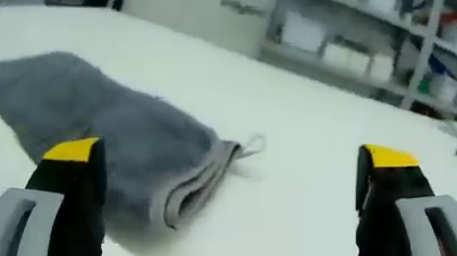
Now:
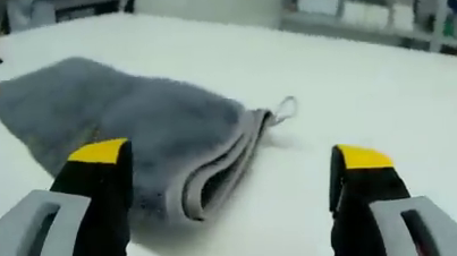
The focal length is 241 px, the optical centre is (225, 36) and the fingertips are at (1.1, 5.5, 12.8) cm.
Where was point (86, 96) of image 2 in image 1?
[77, 95]
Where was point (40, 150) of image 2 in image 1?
[30, 140]
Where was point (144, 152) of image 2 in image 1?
[129, 161]
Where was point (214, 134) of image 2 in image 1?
[189, 156]
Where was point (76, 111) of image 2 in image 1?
[67, 108]
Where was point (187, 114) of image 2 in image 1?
[167, 133]
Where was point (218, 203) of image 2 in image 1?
[186, 217]
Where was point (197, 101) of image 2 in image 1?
[178, 122]
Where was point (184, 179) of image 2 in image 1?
[167, 194]
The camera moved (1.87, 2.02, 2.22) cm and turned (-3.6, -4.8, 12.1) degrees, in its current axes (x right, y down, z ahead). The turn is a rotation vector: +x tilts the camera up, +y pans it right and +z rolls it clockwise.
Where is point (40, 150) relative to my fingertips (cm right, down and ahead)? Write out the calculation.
Match in image 1: (30, 140)
Lens distortion: too large to triangulate
Depth by eye ≈ 14.7 cm
Right of the camera ≈ -16.3 cm
Down from the camera ≈ 10.0 cm
Offset = (right, down, depth) - fingertips = (-16.3, 10.0, 14.7) - (1.1, 5.5, 12.8) = (-17.4, 4.5, 1.9) cm
Would the fingertips close on that exact spot? no
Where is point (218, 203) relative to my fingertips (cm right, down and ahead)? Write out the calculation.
Match in image 1: (186, 217)
Lens distortion: too large to triangulate
Depth by eye ≈ 14.5 cm
Right of the camera ≈ -0.5 cm
Down from the camera ≈ 12.1 cm
Offset = (right, down, depth) - fingertips = (-0.5, 12.1, 14.5) - (1.1, 5.5, 12.8) = (-1.6, 6.6, 1.7) cm
Would the fingertips close on that exact spot? no
